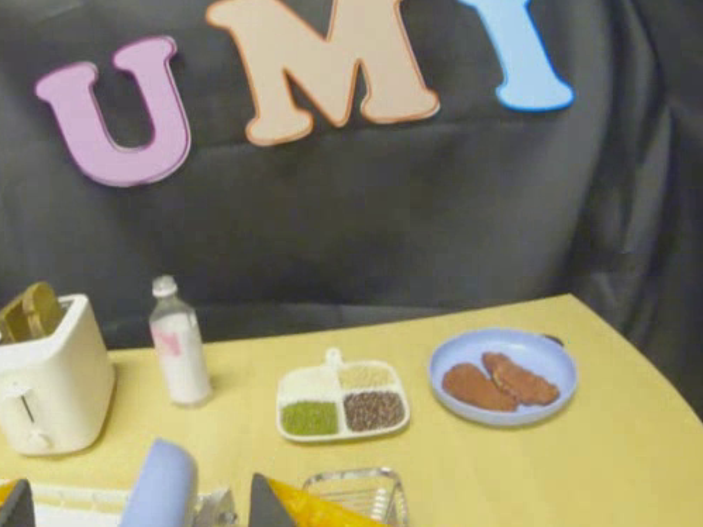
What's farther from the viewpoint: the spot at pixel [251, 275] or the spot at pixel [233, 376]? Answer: the spot at pixel [251, 275]
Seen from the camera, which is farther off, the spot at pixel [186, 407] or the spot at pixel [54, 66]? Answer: the spot at pixel [54, 66]
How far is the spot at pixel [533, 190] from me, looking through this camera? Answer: about 86.1 cm
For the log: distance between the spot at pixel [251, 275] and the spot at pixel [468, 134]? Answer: about 53.7 cm
